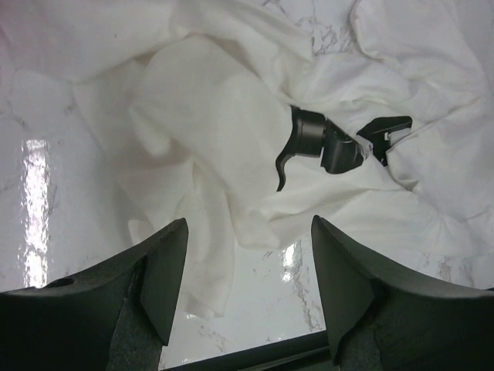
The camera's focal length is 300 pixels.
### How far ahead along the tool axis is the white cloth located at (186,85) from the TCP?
88 mm

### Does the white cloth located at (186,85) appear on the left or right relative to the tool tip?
left

